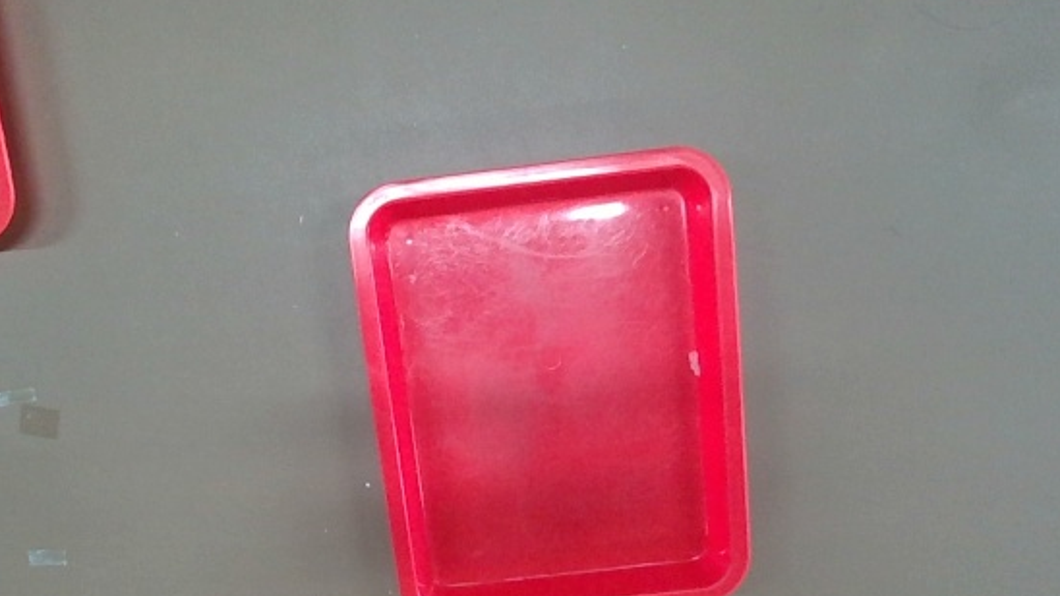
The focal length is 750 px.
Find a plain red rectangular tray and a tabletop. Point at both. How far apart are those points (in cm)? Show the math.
Plain red rectangular tray: pixel (552, 387), depth ≈ 56.3 cm
Tabletop: pixel (906, 175), depth ≈ 53.0 cm
Gap across the image ≈ 29.2 cm
Depth gap = 56.3 - 53.0 = 3.3 cm
Straight-line distance = √(gap across the image² + depth gap²) = √(29.2² + 3.3²) = 29.4 cm
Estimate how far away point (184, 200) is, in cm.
54.3
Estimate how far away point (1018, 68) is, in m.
0.516
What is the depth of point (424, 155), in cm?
53.4
